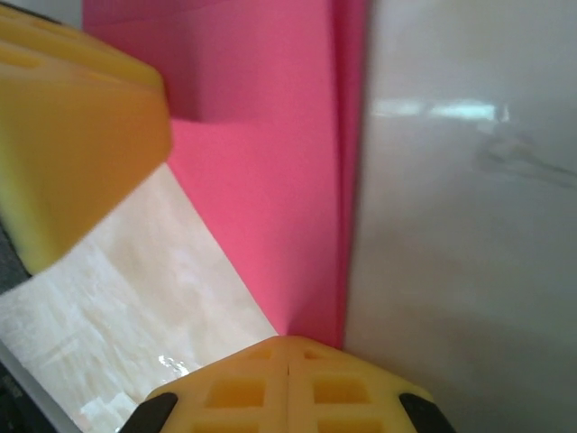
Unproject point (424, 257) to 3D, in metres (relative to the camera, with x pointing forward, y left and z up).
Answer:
(0.067, -0.026, -0.007)

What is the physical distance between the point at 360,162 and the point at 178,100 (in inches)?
2.11

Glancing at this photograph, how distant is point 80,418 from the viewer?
24.7cm

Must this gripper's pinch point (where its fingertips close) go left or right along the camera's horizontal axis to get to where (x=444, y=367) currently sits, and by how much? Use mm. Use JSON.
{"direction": "right", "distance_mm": 31}

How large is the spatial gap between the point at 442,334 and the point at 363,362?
0.68 inches

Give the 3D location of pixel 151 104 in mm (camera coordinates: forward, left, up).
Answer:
(79, 31, 26)

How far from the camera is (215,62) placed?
0.08 metres

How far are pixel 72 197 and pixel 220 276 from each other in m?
0.05

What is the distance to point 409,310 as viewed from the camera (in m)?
0.07

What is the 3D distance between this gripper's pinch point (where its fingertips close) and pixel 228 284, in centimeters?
2.7

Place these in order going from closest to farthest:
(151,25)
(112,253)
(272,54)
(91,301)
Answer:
1. (272,54)
2. (151,25)
3. (112,253)
4. (91,301)

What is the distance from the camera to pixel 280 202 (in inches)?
3.23

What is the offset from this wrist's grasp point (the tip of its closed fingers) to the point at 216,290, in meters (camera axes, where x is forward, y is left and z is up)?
(0.016, 0.023, 0.013)

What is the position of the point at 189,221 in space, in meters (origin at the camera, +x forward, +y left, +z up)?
(0.109, 0.030, 0.000)

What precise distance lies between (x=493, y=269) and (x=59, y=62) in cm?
8.9

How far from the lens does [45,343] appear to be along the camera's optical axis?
0.25m

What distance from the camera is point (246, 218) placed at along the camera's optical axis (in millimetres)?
91

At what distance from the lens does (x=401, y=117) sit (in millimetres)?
63

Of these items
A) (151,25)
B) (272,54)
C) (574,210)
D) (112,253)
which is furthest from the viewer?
(112,253)

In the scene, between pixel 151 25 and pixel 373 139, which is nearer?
pixel 373 139

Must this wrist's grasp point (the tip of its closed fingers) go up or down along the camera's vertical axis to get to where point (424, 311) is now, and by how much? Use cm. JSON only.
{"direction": "up", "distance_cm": 1.7}

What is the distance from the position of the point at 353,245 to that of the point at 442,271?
1.8 centimetres

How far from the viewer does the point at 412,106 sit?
61 mm

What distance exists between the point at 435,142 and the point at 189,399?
62mm

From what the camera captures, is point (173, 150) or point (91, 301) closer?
point (173, 150)

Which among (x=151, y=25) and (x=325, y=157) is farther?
(x=151, y=25)

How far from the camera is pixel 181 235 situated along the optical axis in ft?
0.37
